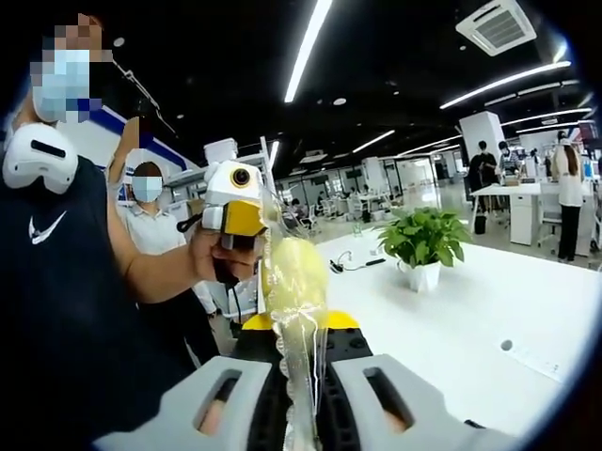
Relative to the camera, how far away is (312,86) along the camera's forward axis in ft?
8.09

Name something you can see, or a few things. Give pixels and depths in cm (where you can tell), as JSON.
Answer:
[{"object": "potted plant", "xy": [423, 244], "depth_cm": 54.8}, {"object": "white table", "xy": [470, 319]}, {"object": "cable", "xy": [375, 262]}]

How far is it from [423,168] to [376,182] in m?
1.57

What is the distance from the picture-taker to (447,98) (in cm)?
273.5

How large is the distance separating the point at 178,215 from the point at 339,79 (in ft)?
9.40

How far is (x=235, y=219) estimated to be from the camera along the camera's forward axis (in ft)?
0.48

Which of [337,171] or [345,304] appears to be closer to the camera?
[345,304]

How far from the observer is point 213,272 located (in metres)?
0.25

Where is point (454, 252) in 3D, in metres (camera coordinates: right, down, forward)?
(0.559, 0.114, 0.563)

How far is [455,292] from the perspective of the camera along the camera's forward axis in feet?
1.77

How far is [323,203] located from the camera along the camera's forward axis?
5.86m

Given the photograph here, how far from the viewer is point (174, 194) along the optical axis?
2.48 metres

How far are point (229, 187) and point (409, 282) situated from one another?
76.5 centimetres

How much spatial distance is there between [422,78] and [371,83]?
38.58 inches

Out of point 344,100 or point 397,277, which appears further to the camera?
point 344,100

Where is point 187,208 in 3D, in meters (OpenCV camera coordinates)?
(-1.339, -0.154, 2.039)

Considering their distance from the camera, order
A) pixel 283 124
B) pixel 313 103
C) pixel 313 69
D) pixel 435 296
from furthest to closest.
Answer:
pixel 283 124, pixel 313 103, pixel 313 69, pixel 435 296

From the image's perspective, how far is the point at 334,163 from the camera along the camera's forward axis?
5.73 metres
